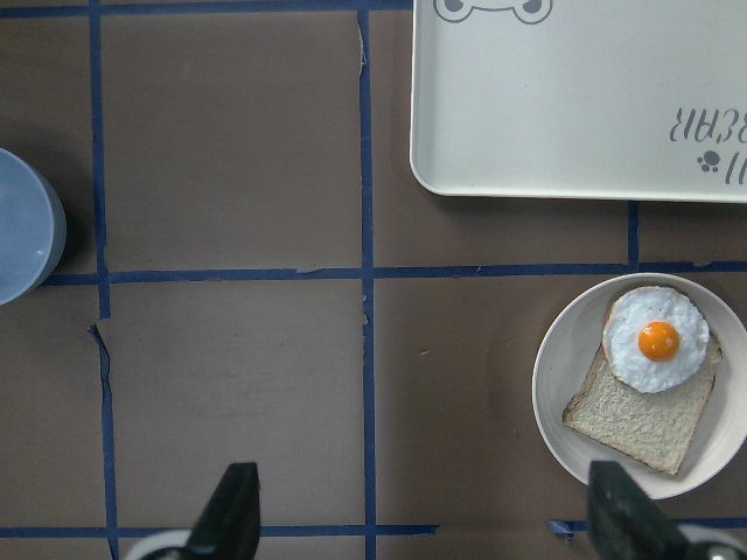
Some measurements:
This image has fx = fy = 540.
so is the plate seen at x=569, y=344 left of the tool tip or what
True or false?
false
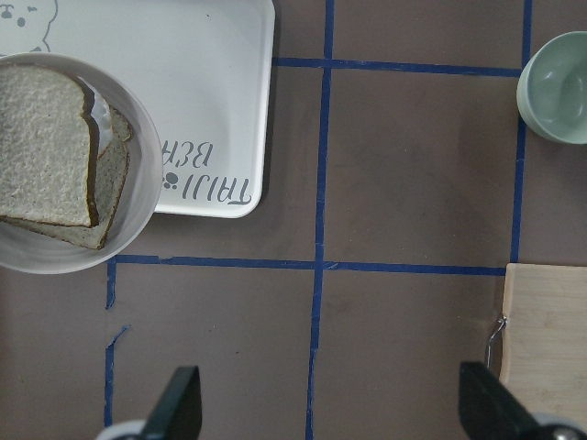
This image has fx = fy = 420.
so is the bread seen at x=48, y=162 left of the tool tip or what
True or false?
true
